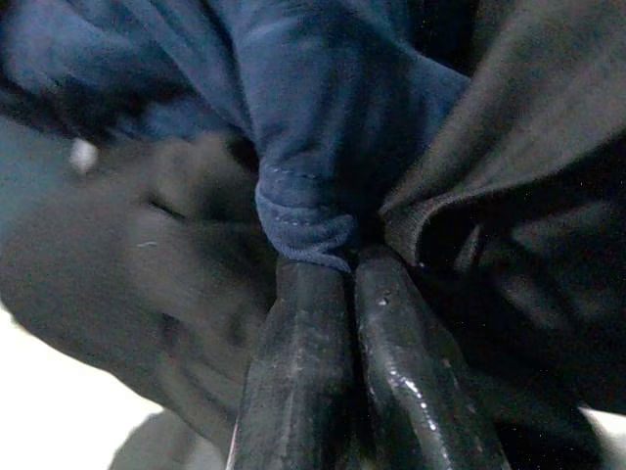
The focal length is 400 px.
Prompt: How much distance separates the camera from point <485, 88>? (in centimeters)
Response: 7.7 cm

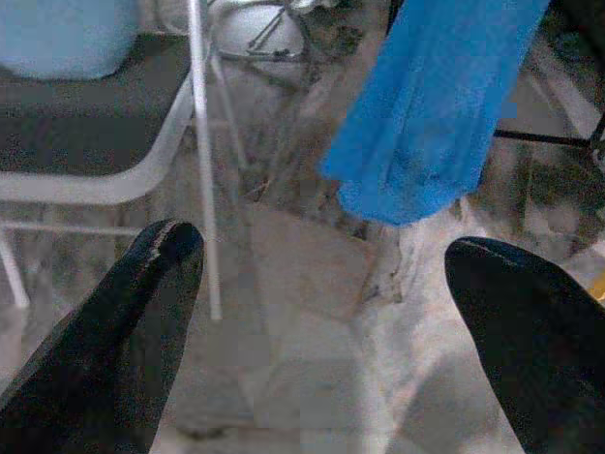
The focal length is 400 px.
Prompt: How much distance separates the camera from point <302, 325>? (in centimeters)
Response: 77.5 cm

